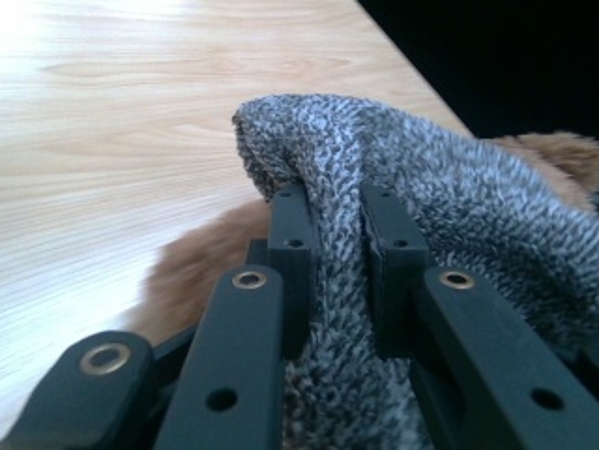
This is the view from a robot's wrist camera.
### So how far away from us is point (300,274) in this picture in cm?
8.4 cm.

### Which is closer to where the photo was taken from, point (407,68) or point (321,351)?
It's point (321,351).

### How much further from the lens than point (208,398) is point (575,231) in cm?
5.3 cm, approximately.

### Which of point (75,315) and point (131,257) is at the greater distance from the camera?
Point (131,257) is deeper.

